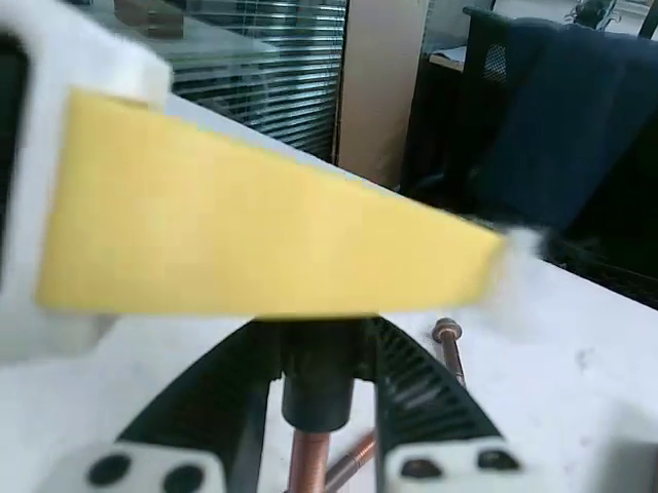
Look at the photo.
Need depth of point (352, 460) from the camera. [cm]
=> 22.5 cm
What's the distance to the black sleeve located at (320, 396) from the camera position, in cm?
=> 12.2 cm
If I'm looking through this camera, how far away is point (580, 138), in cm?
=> 45.3 cm
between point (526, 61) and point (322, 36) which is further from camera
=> point (322, 36)
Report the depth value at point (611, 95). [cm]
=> 43.7 cm
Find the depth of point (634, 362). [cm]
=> 33.9 cm
